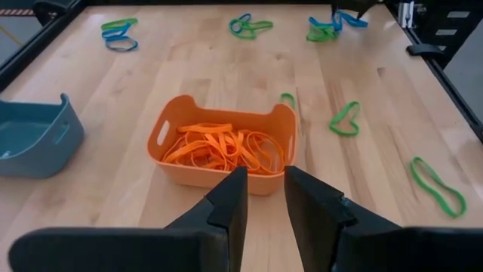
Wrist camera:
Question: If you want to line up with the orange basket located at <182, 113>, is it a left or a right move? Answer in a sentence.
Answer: The orange basket located at <182, 113> is positioned to the gripper's left.

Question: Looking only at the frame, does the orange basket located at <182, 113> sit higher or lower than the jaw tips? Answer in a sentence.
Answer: In the frame, the orange basket located at <182, 113> appears higher than the jaw tips.

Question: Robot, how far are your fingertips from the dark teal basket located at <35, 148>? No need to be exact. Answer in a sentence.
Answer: From the end effector fingertips to the dark teal basket located at <35, 148> it is 11 in.

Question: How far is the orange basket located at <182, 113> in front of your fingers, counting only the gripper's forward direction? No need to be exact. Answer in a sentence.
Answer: The axial distance from the jaws to the orange basket located at <182, 113> is 8 in.

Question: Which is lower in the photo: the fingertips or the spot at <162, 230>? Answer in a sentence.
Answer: In the photo, the spot at <162, 230> appears lower than the fingertips.

